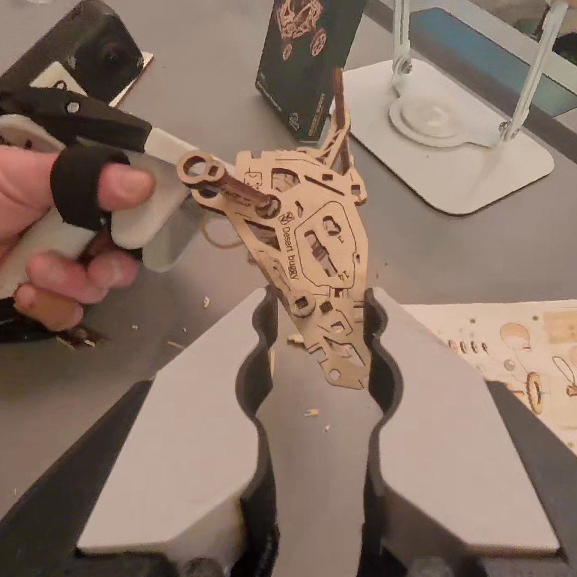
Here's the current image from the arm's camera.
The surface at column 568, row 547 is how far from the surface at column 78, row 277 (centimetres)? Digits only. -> 24.1
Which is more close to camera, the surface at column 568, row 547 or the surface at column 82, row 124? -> surface at column 568, row 547
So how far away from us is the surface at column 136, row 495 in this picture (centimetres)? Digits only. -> 6.8
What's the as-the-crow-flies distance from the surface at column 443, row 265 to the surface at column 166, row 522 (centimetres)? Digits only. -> 31.7
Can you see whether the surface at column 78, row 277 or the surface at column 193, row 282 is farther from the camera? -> surface at column 193, row 282
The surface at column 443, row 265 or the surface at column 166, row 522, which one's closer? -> surface at column 166, row 522
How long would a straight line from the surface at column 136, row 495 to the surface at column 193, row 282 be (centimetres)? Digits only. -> 25.4
